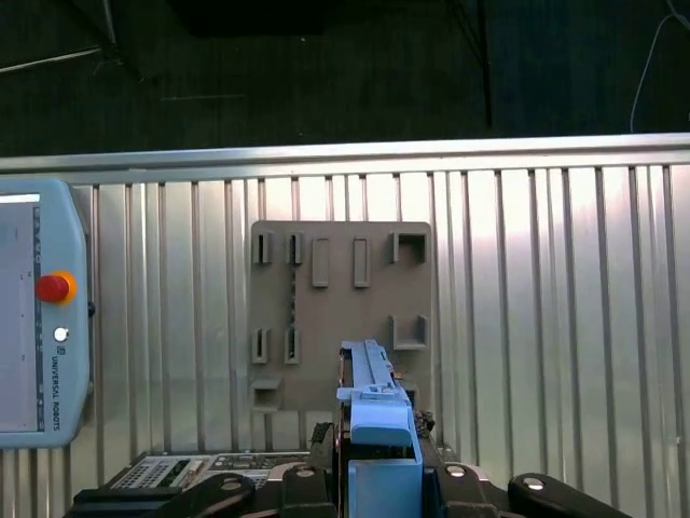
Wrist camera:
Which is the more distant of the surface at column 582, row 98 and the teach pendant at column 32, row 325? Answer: surface at column 582, row 98
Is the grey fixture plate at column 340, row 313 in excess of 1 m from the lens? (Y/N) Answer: N
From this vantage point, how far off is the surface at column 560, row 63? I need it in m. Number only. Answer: 1.326
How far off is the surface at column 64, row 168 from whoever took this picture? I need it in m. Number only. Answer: 0.501
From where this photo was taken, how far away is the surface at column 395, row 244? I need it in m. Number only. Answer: 0.452
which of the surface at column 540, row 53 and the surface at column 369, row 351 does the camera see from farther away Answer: surface at column 540, row 53
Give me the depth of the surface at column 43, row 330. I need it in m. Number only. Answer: 0.457
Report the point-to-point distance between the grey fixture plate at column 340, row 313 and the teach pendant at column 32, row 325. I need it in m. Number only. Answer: 0.336
